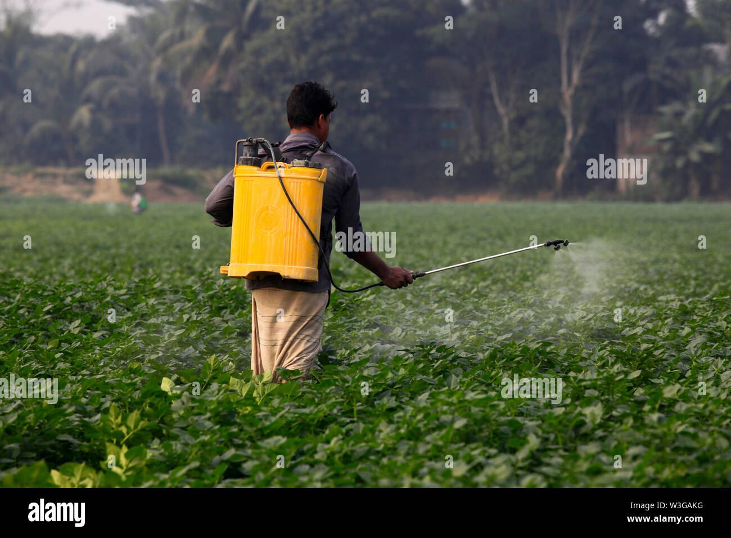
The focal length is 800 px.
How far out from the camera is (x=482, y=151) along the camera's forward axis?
191ft

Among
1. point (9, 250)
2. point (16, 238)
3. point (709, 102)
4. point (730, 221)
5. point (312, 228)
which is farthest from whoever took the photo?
point (709, 102)

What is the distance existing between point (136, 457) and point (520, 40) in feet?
188

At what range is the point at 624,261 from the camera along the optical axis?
50.1ft

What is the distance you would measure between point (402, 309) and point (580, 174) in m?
51.9

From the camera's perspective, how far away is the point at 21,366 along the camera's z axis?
17.4ft

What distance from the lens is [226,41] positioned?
5812cm

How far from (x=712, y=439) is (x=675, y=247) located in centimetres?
1693

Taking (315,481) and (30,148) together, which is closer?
(315,481)

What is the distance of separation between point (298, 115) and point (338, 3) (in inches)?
2137

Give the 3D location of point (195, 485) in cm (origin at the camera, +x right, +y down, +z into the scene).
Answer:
(-72, 93, 341)

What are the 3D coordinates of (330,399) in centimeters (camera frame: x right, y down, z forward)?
(-19, 72, 439)

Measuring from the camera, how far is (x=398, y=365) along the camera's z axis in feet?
16.0

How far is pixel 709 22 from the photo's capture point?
53.8 meters

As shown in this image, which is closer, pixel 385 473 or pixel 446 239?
pixel 385 473

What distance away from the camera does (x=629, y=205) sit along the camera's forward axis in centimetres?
4606

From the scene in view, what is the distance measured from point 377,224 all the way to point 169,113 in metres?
47.0

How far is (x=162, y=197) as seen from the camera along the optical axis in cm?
5747

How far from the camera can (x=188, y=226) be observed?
26.7 meters

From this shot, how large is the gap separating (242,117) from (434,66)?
48.1 feet

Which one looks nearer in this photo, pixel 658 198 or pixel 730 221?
pixel 730 221

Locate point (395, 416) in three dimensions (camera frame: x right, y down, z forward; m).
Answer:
(0.15, 0.73, 3.96)

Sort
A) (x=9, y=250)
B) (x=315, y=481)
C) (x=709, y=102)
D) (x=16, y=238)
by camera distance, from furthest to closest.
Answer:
(x=709, y=102) → (x=16, y=238) → (x=9, y=250) → (x=315, y=481)
